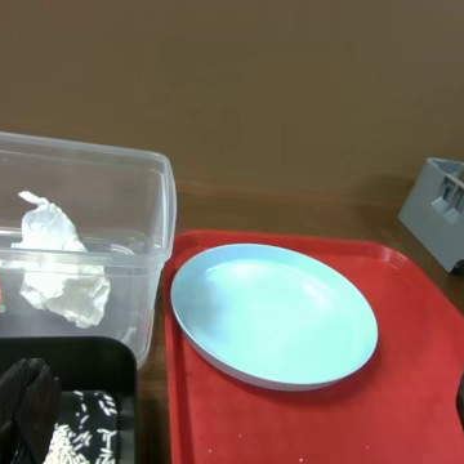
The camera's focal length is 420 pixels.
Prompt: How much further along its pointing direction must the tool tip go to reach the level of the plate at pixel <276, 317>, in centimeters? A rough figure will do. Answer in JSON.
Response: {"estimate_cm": 24}

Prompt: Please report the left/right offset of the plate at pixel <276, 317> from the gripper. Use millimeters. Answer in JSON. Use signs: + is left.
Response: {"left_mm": -16}

